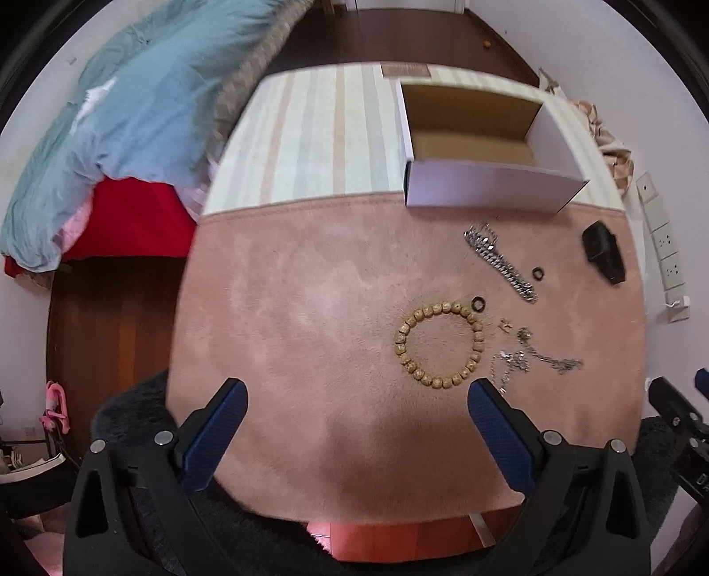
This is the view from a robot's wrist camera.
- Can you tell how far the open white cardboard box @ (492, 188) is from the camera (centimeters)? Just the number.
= 21.0
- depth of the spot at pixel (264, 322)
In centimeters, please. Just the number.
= 24.1
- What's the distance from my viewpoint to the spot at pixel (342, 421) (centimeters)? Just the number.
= 21.5
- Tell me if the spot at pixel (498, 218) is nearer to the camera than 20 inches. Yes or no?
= yes
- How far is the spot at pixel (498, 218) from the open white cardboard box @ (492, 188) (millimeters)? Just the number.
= 40
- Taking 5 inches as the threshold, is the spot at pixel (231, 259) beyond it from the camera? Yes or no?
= yes
